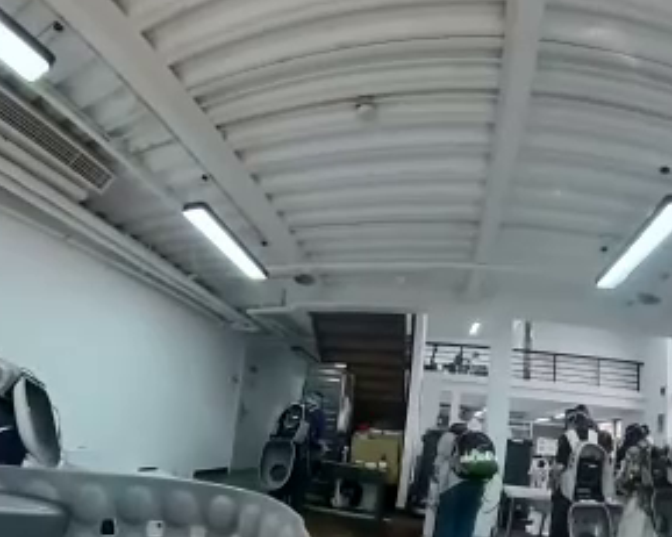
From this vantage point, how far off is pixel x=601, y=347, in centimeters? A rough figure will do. 397 cm
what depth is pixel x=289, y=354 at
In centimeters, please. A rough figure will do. 506 cm
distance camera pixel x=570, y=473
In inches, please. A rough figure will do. 86 in
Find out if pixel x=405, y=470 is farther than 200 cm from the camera yes
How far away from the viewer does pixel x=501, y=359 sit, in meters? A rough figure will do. 3.44 m
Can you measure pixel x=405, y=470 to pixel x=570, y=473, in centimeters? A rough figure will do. 172 cm
